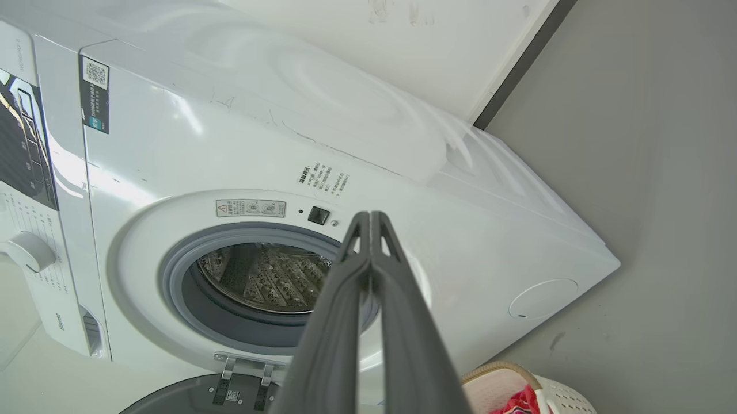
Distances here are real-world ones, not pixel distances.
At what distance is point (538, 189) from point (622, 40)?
36.5cm

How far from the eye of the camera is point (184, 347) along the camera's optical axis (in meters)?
0.534

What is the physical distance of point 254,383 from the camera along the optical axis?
0.550m

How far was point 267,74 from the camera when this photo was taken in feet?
1.209

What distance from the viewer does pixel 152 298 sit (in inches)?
17.47

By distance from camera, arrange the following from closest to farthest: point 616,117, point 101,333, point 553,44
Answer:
point 101,333 → point 616,117 → point 553,44

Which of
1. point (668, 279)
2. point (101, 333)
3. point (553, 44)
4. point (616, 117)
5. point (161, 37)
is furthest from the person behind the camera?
point (553, 44)

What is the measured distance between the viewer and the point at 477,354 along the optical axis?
570 mm

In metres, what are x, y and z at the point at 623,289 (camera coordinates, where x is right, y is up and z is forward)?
(0.407, -0.137, 0.436)

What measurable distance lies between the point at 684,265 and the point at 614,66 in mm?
427

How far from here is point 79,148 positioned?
273 mm

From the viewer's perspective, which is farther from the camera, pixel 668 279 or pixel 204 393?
pixel 204 393

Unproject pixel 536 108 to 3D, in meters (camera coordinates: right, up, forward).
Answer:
(0.453, 0.253, 0.750)

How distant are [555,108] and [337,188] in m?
0.659

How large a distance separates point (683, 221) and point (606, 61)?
0.395 m

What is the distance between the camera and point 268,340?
22.10 inches

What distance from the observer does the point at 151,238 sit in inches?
14.38

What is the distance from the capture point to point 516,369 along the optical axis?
0.401 meters

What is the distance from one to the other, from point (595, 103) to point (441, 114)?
1.085ft

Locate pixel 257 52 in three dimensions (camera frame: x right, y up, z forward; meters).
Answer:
(-0.167, 0.231, 0.429)

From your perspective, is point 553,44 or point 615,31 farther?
point 553,44

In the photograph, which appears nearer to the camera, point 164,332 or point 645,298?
point 645,298

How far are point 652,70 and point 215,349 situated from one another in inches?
38.60
